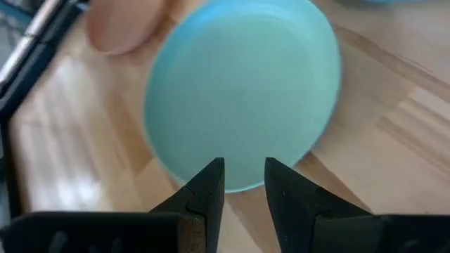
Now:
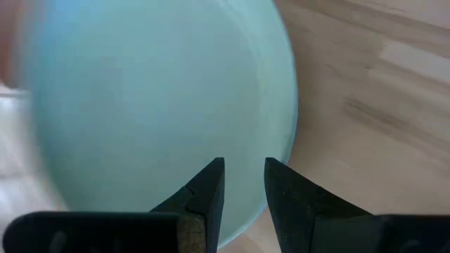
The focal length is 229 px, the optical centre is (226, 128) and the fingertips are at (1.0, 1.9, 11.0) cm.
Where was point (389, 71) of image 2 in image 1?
[413, 106]
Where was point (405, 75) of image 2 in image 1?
[424, 111]
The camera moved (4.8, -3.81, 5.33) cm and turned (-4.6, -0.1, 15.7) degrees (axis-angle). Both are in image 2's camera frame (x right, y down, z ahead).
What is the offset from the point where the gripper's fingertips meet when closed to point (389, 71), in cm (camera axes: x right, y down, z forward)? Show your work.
In image 1: (413, 106)
Lens distortion: small
Corrected for the turn = (413, 106) rotated by (4.6, 0.1, -15.7) degrees = (402, 36)
Disparity in y = 36 − 71 = -35 px
Pixels from centre = 36 − 128 = -92 px
Depth = (focal length × move down − pixels from centre × move ahead) / disparity = (229 × (-3.81) − (-92) × 5.33) / (-35) = (-872.49 − (-490.36)) / (-35) = -382.13 / (-35) = 10.9 cm
Right of the camera ≈ 7.9 cm
Down from the camera ≈ -2.8 cm
Offset = (right, down, depth) − fingertips = (7.9, -2.8, 10.9) − (1.0, 1.9, 11.0) = (6.9, -4.7, -0.1) cm
Between the fingers? no
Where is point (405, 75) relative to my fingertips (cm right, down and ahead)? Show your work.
In image 1: (424, 111)
Lens distortion: small
Corrected for the turn = (424, 111) rotated by (4.6, 0.1, -15.7) degrees = (414, 38)
Disparity in y = 38 − 75 = -37 px
Pixels from centre = 38 − 128 = -90 px
Depth = (focal length × move down − pixels from centre × move ahead) / disparity = (229 × (-3.81) − (-90) × 5.33) / (-37) = (-872.49 − (-479.7)) / (-37) = -392.79 / (-37) = 10.6 cm
Right of the camera = (x − centre x) × depth / focal length = (405 − 226) × 10.6 / 229 = 8.3 cm
Down from the camera = (y − centre y) × depth / focal length = (75 − 128) × 10.6 / 229 = -2.5 cm
Offset = (right, down, depth) − fingertips = (8.3, -2.5, 10.6) − (1.0, 1.9, 11.0) = (7.3, -4.4, -0.4) cm
Between the fingers? no
